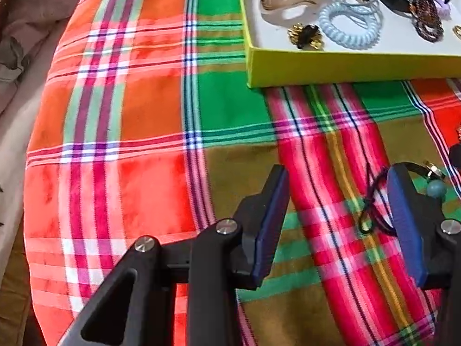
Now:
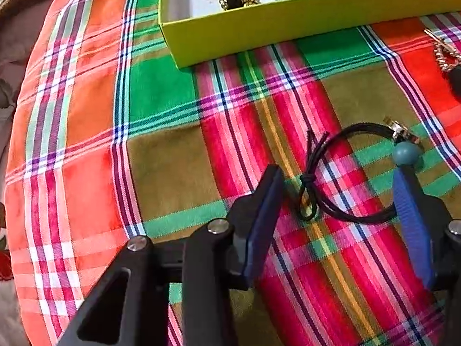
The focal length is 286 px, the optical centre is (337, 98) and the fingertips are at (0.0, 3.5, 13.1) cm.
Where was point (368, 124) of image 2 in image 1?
[409, 163]
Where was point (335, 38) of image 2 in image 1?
[383, 87]
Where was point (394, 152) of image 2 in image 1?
[428, 187]
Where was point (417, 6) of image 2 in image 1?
[445, 71]
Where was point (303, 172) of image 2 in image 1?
[364, 195]
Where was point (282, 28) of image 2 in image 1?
[345, 71]
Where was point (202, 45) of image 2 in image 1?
[280, 74]
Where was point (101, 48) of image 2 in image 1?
[160, 45]
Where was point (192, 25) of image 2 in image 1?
[278, 56]
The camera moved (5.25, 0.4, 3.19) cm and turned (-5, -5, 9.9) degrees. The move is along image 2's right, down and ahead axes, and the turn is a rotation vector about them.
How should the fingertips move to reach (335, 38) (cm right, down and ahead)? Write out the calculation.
Match in image 1: (383, 87)
Lens distortion: small
Without the rotation = (383, 87) rotated by (5, 5, -9.9) degrees = (405, 51)
Parallax in x = 405 − 335 = 70 px
Pixels from centre = 405 − 337 = 68 px
Depth = (focal length × move right − pixels from centre × move ahead) ÷ parallax = (286 × 5.25 − 68 × 3.19) ÷ 70 = (1501.5 − 216.92) ÷ 70 = 1284.58 ÷ 70 = 18.4 cm
Right of the camera = (x − centre x) × depth ÷ focal length = (335 − 337) × 18.4 ÷ 286 = -0.1 cm
Down from the camera = (y − centre y) × depth ÷ focal length = (38 − 98) × 18.4 ÷ 286 = -3.9 cm
Offset = (right, down, depth) − fingertips = (-0.1, -3.9, 18.4) − (0.0, 3.5, 13.1) = (-0.1, -7.4, 5.3) cm
Between the fingers? no
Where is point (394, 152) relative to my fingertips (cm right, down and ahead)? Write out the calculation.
Match in image 1: (428, 187)
Lens distortion: too large to triangulate
Depth ≈ 13.2 cm
Right of the camera = (x − centre x) × depth ÷ focal length = (394 − 337) × 13.2 ÷ 286 = 2.6 cm
Down from the camera = (y − centre y) × depth ÷ focal length = (152 − 98) × 13.2 ÷ 286 = 2.5 cm
Offset = (right, down, depth) − fingertips = (2.6, 2.5, 13.2) − (0.0, 3.5, 13.1) = (2.6, -1.0, 0.1) cm
Between the fingers? maybe
